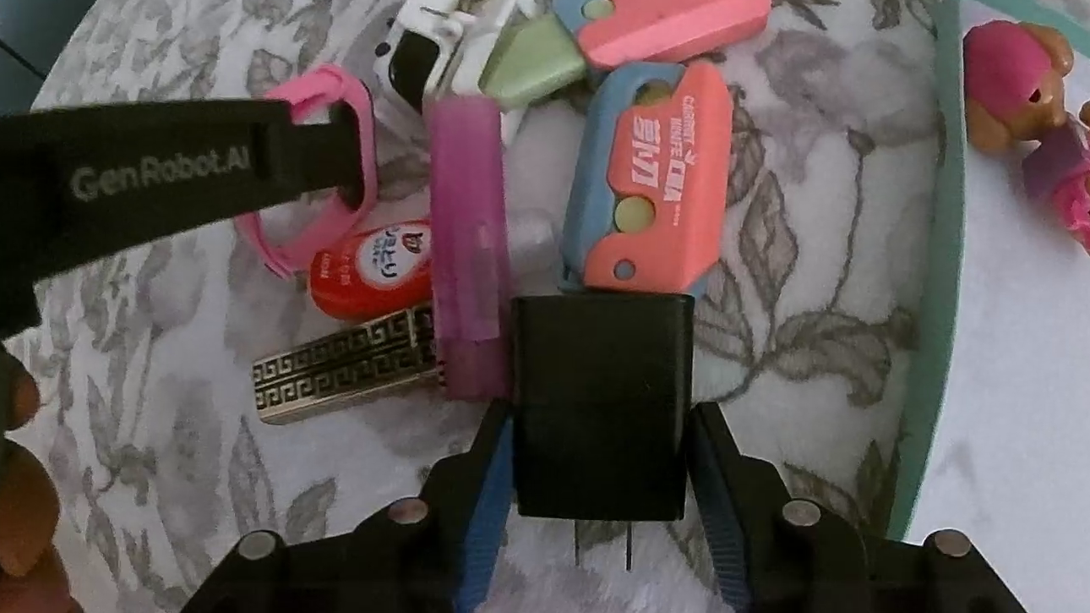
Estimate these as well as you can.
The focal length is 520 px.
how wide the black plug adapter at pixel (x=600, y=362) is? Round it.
approximately 0.04m
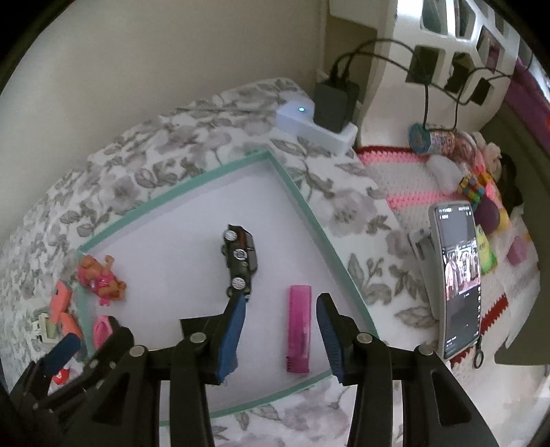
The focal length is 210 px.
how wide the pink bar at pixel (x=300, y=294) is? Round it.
approximately 0.02m
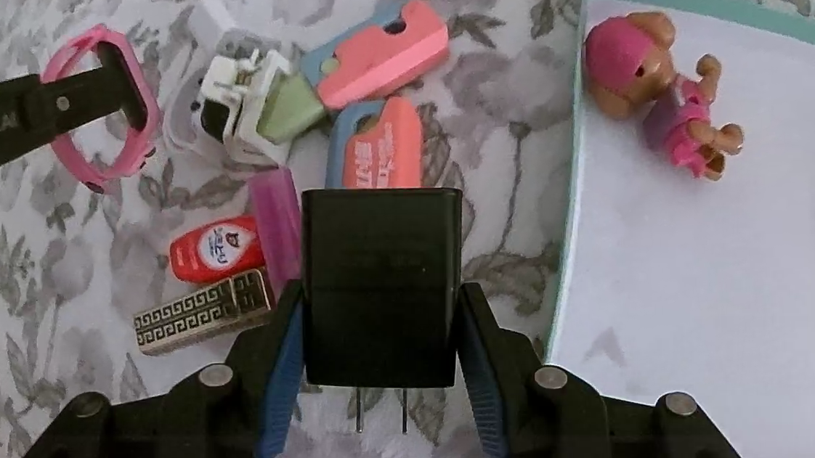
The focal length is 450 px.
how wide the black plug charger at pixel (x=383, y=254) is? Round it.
approximately 0.04m
